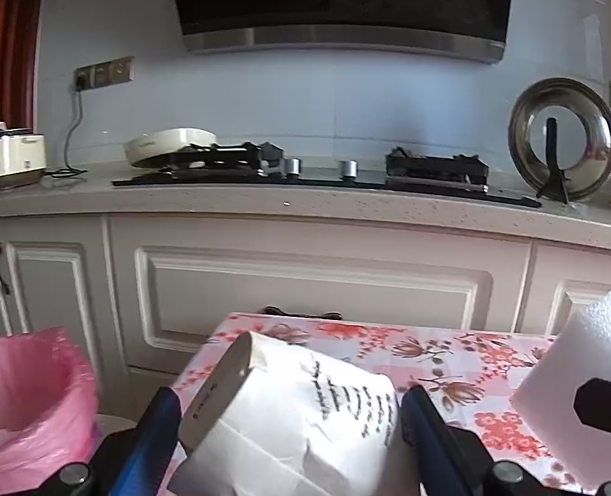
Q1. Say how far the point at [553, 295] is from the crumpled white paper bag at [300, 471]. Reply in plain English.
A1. Around 66.0 centimetres, point to point.

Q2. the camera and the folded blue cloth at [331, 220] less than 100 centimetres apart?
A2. I can't tell, because I don't see any folded blue cloth.

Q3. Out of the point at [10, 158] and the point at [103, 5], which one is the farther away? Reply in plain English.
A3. The point at [103, 5] is further.

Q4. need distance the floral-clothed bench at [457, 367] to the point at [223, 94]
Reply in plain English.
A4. 101.9 centimetres or so.

